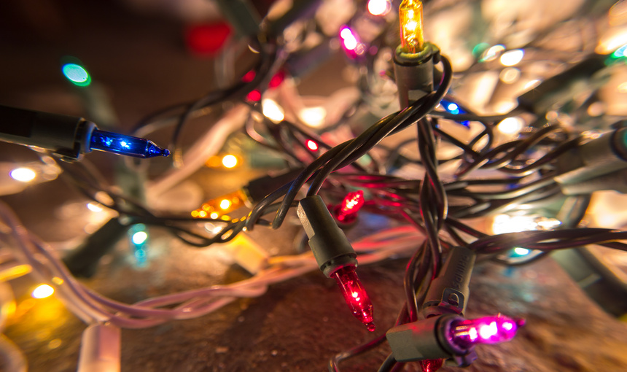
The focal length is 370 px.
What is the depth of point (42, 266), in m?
0.104
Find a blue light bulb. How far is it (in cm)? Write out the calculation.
Pixel: (125, 145)
Endpoints: (91, 138), (169, 153)
Span in the image = sqrt((169 - 91)^2 + (153 - 138)^2) = 79 px
Actual span ≈ 1.8 cm
Distance = focal length * actual span / span in the image = 370 * 1.8 / 79 = 8.4 cm
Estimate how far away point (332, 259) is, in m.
0.074
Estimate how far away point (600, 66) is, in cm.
11.3
